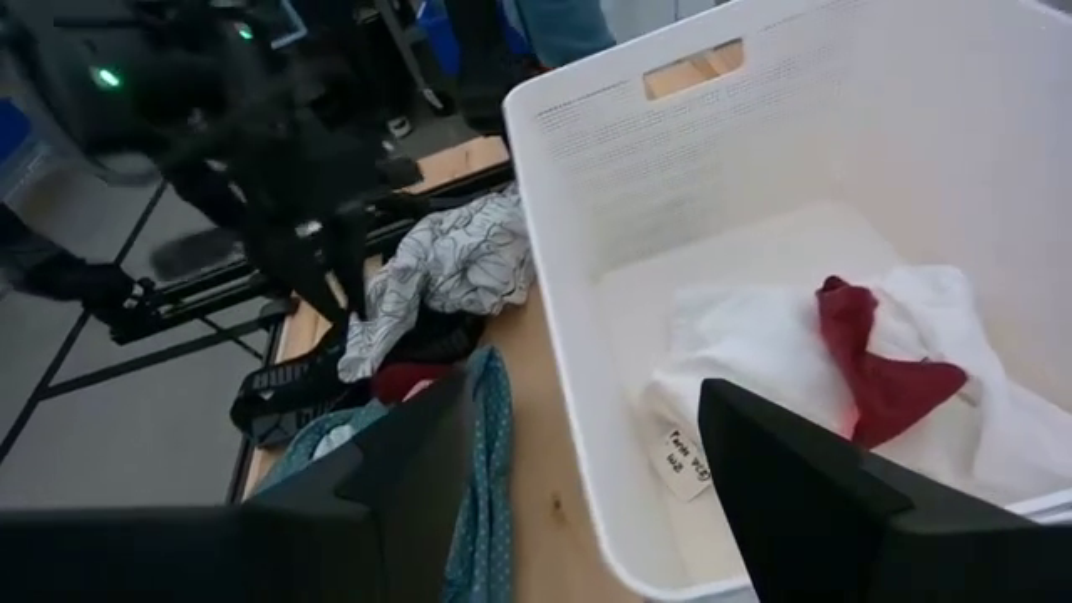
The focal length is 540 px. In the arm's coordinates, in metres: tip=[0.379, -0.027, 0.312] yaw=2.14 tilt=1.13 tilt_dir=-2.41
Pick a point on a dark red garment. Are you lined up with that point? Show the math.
Dark red garment: pixel (898, 387)
Going straight down, the gripper lands: below the picture
Gap right in the picture ≈ 0.134 m
Gap up in the picture ≈ 0.118 m
Picture right, in the arm's axes = (cos(yaw), sin(yaw)) = (cos(2.14), sin(2.14)) = (-0.539, 0.842)
Picture up, in the arm's axes = (-sin(yaw), cos(yaw)) = (-0.842, -0.539)
Move = gap right × picture right + gap up × picture up = 0.134 × (-0.539, 0.842) + 0.118 × (-0.842, -0.539) = (-0.172, 0.049) m
Target = tip + move = (0.379, -0.027) + (-0.172, 0.049) = (0.207, 0.022) m
Distance to move = √((-0.172)² + 0.049²) = 0.179 m
Lined up (within 0.02 m)? 0.179 ≥ 0.02, so no
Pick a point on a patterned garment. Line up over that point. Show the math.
Patterned garment: pixel (459, 267)
Going straight down, the gripper lands: below the picture
Gap right in the picture ≈ -0.168 m
Gap up in the picture ≈ 0.319 m
Picture right, in the arm's axes = (cos(yaw), sin(yaw)) = (cos(2.14), sin(2.14)) = (-0.539, 0.842)
Picture up, in the arm's axes = (-sin(yaw), cos(yaw)) = (-0.842, -0.539)
Move = gap right × picture right + gap up × picture up = -0.168 × (-0.539, 0.842) + 0.319 × (-0.842, -0.539) = (-0.178, -0.313) m
Target = tip + move = (0.379, -0.027) + (-0.178, -0.313) = (0.201, -0.340) m
Distance to move = √((-0.178)² + (-0.313)²) = 0.360 m
Lined up to begin with (within 0.02 m)? 0.360 ≥ 0.02, so no
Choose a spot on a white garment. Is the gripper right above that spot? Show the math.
White garment: pixel (989, 444)
Going straight down, the gripper lands: below the picture
Gap right in the picture ≈ 0.178 m
Gap up in the picture ≈ 0.095 m
Picture right, in the arm's axes = (cos(yaw), sin(yaw)) = (cos(2.14), sin(2.14)) = (-0.539, 0.842)
Picture up, in the arm's axes = (-sin(yaw), cos(yaw)) = (-0.842, -0.539)
Move = gap right × picture right + gap up × picture up = 0.178 × (-0.539, 0.842) + 0.095 × (-0.842, -0.539) = (-0.176, 0.099) m
Target = tip + move = (0.379, -0.027) + (-0.176, 0.099) = (0.203, 0.072) m
Distance to move = √((-0.176)² + 0.099²) = 0.202 m
Lined up (within 0.02 m)? 0.202 ≥ 0.02, so no
